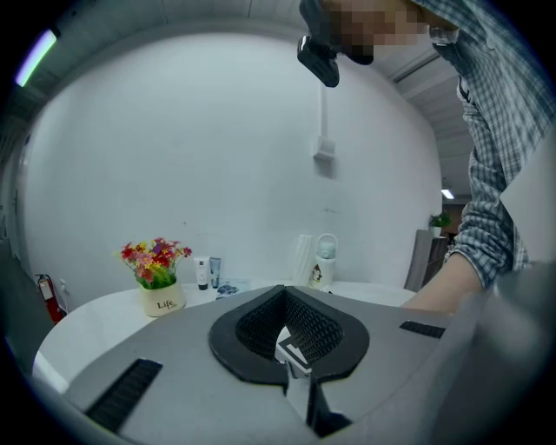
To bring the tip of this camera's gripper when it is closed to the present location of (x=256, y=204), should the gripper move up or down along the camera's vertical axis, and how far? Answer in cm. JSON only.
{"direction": "up", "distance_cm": 11.6}

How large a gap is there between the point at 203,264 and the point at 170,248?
0.135 metres

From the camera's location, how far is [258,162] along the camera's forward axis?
47.1 cm

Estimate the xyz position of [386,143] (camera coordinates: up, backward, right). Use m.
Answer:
(0.495, -0.628, 0.676)

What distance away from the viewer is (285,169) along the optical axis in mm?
498

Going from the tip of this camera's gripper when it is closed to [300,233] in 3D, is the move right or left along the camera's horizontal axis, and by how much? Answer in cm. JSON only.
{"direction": "right", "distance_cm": 7.5}

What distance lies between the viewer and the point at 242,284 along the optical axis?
455mm

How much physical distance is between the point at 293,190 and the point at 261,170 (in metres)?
0.145

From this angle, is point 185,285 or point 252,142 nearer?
point 185,285

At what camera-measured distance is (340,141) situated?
546 mm

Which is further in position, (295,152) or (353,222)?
(353,222)

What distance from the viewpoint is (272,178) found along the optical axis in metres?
0.489

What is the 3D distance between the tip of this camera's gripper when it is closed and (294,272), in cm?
39.4

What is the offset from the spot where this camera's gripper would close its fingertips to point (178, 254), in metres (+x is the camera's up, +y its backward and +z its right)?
(-0.040, -0.204, -0.296)

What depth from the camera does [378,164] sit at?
0.616m

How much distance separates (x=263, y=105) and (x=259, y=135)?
0.153 metres

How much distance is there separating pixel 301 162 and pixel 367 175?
15.37 inches

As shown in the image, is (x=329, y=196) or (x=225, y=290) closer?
(x=225, y=290)

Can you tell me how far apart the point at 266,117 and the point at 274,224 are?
445mm

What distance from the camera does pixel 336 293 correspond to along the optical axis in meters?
0.451

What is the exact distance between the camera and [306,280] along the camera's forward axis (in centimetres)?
46.8

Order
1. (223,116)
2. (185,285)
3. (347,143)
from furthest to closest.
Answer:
(347,143), (223,116), (185,285)

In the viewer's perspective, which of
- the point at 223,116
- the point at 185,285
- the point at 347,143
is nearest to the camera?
the point at 185,285

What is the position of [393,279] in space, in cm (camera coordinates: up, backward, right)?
(-42.9, -74.5, 83.4)

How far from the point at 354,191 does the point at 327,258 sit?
1.181ft

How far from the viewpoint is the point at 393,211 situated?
0.678m

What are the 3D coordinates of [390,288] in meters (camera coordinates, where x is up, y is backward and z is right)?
(-0.317, -0.474, 0.524)
